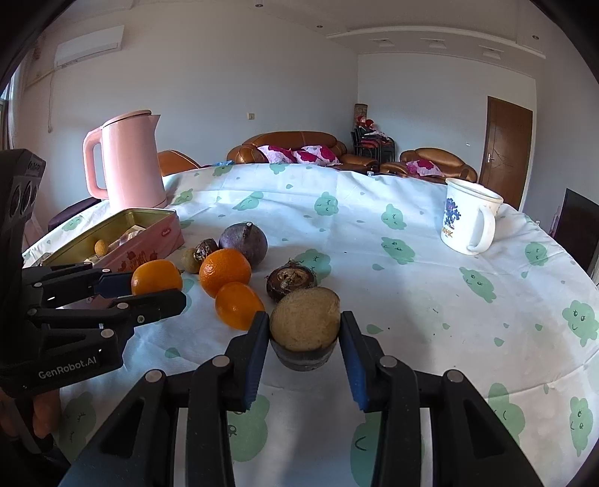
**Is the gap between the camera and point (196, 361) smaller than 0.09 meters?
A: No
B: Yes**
A

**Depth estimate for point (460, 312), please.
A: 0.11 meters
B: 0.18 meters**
B

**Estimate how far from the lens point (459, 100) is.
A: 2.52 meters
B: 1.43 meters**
A

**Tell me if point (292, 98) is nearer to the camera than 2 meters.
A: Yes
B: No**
B

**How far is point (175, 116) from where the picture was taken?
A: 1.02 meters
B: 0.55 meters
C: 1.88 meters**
C

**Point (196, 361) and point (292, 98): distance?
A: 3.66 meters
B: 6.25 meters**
A

